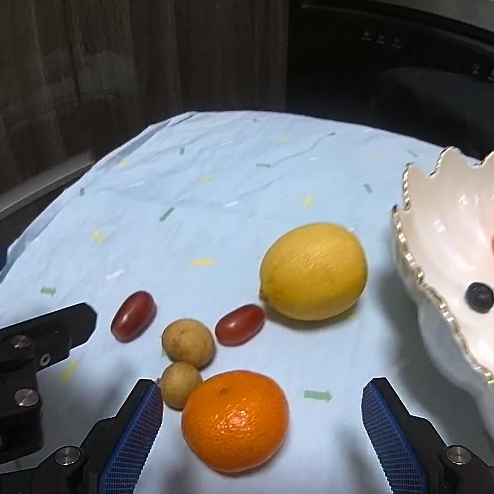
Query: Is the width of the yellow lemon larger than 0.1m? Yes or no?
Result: no
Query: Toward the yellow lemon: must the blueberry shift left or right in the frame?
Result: left
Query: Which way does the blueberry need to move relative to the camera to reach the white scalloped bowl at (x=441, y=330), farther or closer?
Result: closer
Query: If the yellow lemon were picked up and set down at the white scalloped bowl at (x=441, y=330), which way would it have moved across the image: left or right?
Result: right
